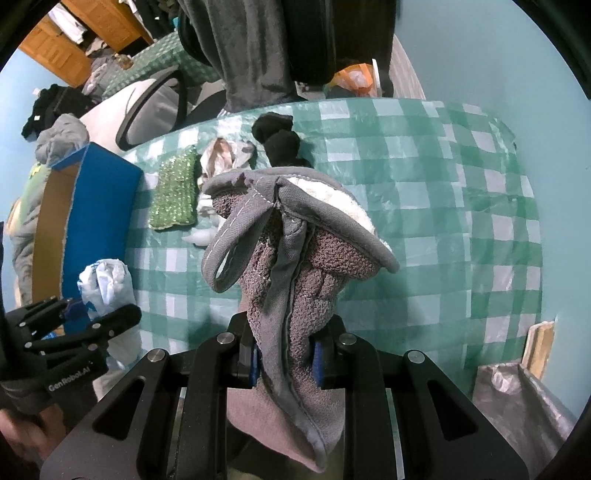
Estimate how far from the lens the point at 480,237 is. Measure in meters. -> Roughly 0.183 m.
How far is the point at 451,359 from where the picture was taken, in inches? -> Roughly 6.7 in.
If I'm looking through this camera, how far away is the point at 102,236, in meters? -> Roughly 0.243 m.
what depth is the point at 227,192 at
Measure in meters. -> Roughly 0.086 m.
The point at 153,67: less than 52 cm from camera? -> No.
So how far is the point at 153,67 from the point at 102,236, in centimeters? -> Roughly 152.2 cm.
